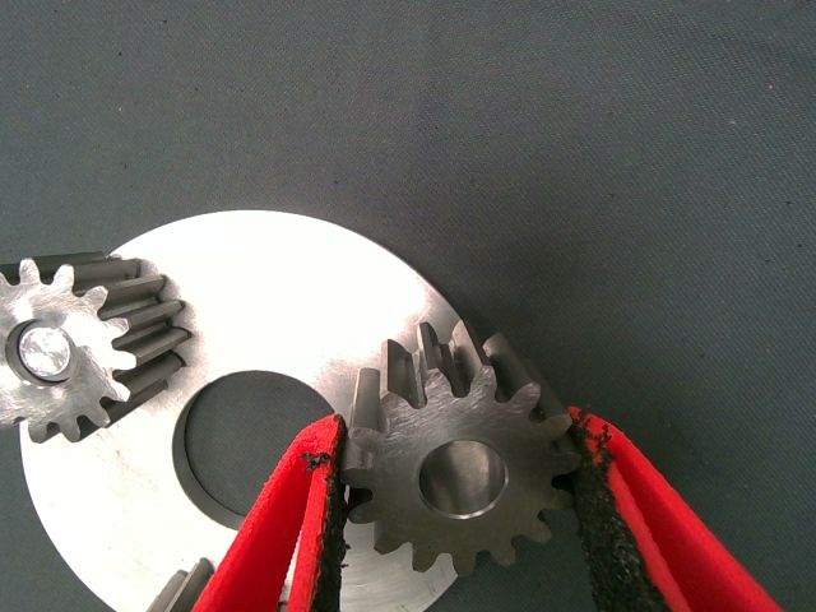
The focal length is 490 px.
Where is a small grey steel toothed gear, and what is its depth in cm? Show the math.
Location: (415, 462)
Opposite edges: (350, 432), (577, 467)
Apparent size = √((577 - 350)² + (467 - 432)²) = 230 px
Physical size ≈ 3.9 cm
Distance from the camera = focal length × physical size / apparent size = 490 × 3.9 / 230 = 8.3 cm
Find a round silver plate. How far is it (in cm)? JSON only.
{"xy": [293, 296], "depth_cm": 13.2}
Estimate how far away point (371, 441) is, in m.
0.08
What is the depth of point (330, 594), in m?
0.07
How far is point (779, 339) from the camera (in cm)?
14.5
